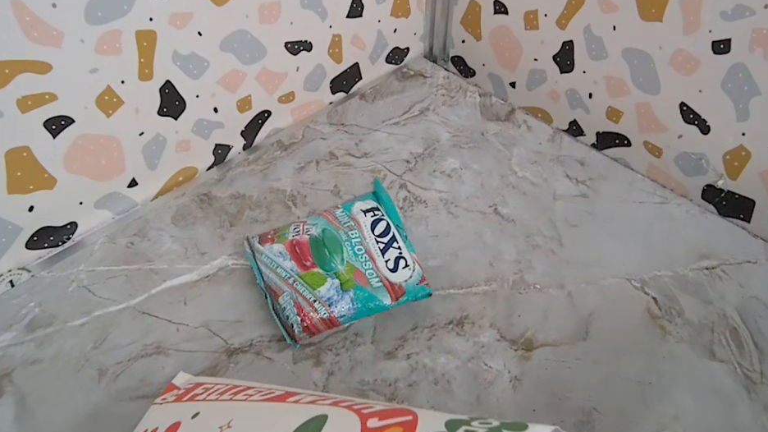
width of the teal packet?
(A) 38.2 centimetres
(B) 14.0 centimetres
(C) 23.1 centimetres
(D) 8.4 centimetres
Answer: B
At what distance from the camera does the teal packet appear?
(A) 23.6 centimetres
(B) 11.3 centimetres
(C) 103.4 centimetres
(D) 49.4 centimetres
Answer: D
